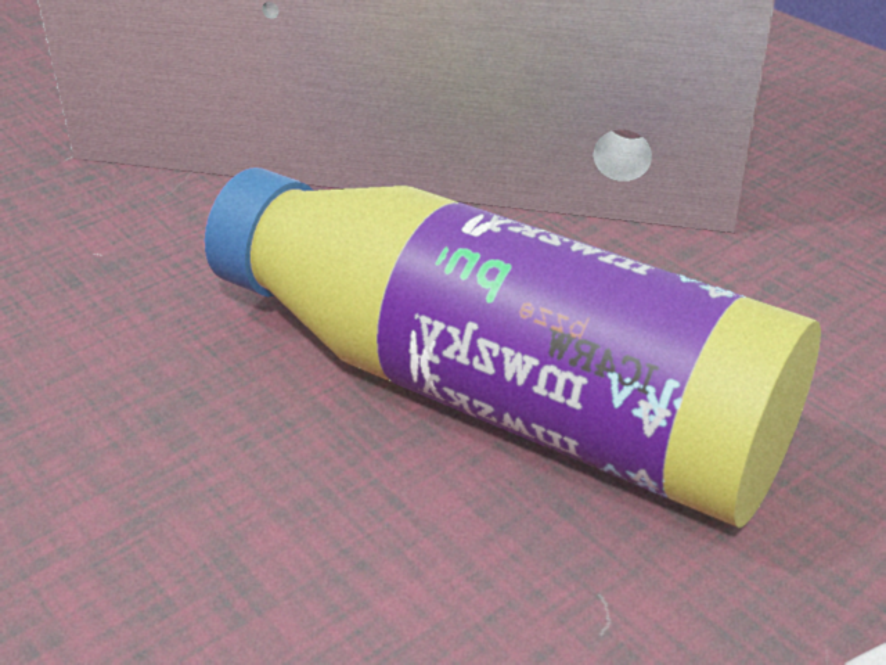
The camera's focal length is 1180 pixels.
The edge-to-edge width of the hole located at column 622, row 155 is 0.016 m.
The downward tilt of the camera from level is 38 deg.
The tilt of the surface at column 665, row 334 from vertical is 64 deg.
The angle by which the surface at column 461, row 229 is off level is 4 deg.
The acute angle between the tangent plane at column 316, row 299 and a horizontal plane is 79 deg.
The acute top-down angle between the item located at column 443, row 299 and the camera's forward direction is 57 deg.
